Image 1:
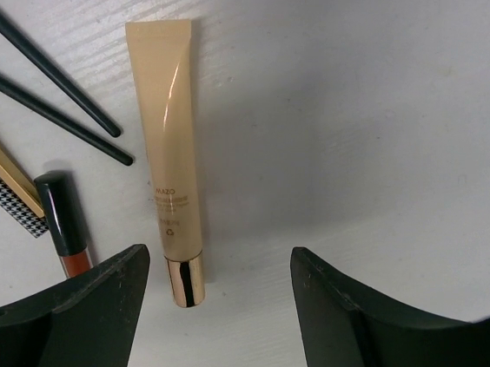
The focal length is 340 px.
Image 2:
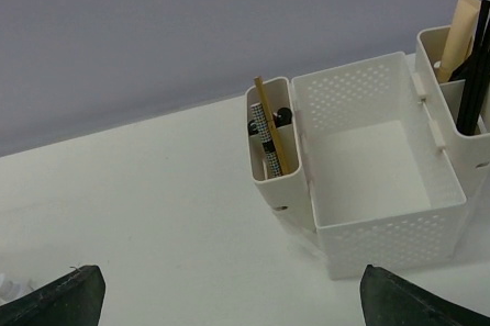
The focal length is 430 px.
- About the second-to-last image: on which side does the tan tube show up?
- Left
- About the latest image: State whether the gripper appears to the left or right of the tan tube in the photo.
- Left
